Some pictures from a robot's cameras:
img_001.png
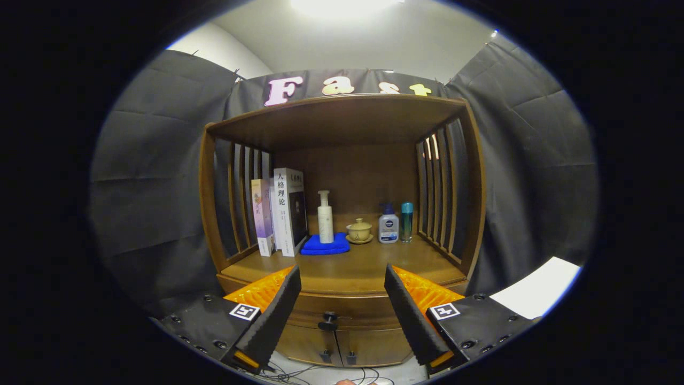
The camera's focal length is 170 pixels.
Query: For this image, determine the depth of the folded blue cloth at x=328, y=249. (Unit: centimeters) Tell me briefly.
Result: 45.6 centimetres, roughly.
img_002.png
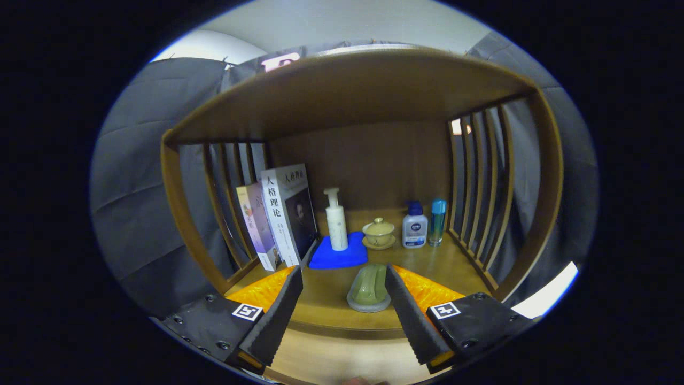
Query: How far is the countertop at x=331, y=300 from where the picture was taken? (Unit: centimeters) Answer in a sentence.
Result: That's 27.4 centimetres.
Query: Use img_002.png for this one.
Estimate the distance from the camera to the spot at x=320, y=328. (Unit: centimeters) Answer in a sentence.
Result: I'd say 20.7 centimetres.
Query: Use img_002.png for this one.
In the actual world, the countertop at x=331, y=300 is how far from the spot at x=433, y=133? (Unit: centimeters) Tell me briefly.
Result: ~52.1 centimetres
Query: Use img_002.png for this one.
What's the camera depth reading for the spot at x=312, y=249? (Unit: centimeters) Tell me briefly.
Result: About 44.6 centimetres from the camera.
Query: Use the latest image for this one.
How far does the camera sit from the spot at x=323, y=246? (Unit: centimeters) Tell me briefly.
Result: Depth: 43.8 centimetres.
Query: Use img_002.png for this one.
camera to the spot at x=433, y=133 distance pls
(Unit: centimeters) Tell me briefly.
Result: Looks like 40.8 centimetres.
